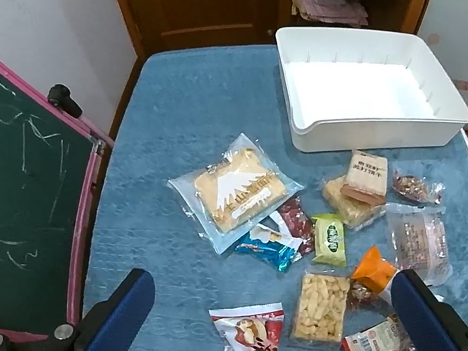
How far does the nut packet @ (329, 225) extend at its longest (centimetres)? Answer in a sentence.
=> The maximum extent of the nut packet @ (329, 225) is roughly 6.7 cm.
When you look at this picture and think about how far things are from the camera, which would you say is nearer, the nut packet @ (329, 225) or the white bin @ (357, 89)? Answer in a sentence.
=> Depth-wise, of the nut packet @ (329, 225) and the white bin @ (357, 89), the nearer is the nut packet.
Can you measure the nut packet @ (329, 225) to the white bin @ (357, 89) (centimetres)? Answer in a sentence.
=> A string stretched from the nut packet @ (329, 225) to the white bin @ (357, 89) would measure 28.8 cm.
